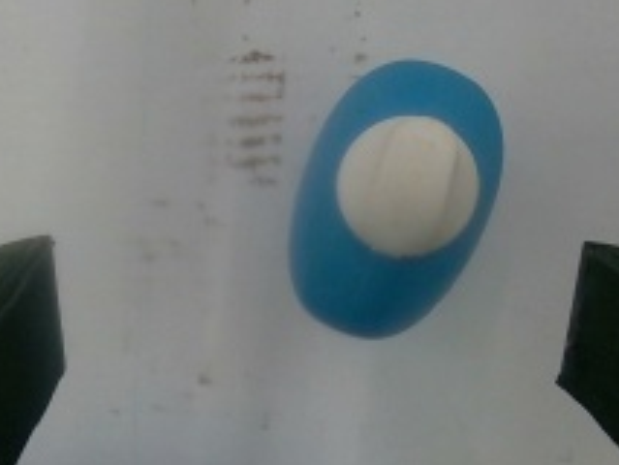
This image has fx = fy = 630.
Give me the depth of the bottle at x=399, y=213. Approximately 150 millimetres
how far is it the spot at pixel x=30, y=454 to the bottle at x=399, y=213 Approximately 320 millimetres
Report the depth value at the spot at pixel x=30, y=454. Approximately 367 millimetres
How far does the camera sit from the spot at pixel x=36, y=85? Approximately 347 millimetres
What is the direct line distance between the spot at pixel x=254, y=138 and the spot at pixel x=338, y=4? Approximately 82 millimetres
